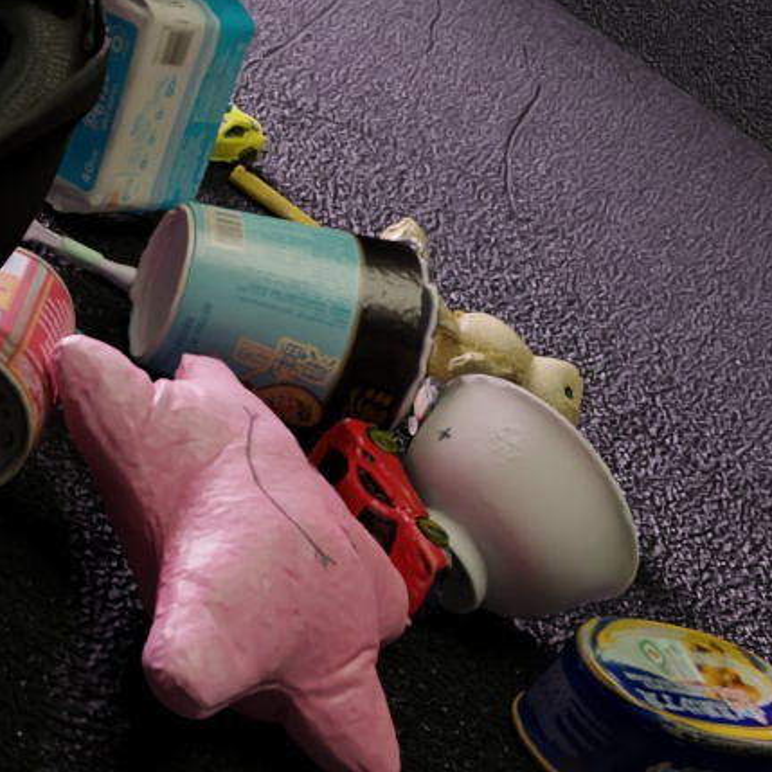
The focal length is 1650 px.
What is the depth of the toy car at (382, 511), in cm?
69.9
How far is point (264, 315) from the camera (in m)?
0.720
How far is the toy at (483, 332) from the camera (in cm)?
92.6
